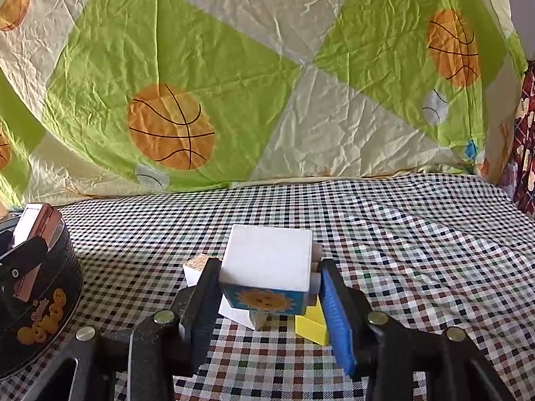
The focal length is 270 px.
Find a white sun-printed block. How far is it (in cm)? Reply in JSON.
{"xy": [266, 272], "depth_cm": 10.8}
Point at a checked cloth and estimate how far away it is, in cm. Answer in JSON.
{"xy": [438, 250], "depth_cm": 26.9}
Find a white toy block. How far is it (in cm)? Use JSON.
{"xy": [254, 320], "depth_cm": 19.9}
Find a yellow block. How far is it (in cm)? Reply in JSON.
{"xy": [310, 326], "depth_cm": 18.1}
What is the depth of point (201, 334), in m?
0.07
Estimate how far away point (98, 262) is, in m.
0.30
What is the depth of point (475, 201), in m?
0.36
